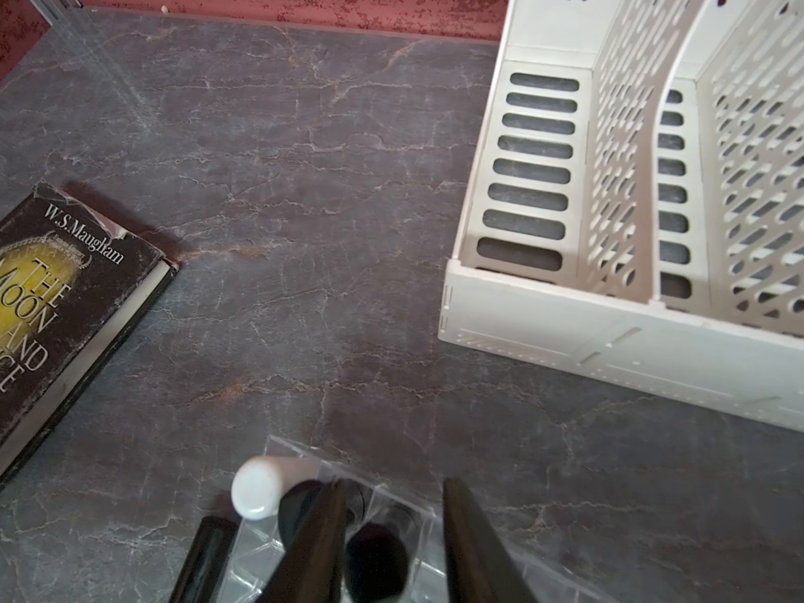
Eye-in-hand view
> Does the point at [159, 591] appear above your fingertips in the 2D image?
No.
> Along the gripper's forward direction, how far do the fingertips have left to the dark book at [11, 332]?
13.7cm.
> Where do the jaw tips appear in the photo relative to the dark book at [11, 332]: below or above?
Below.
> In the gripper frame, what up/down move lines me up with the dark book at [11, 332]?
Down by 3.4cm.
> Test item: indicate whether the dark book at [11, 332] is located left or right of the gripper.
Left.
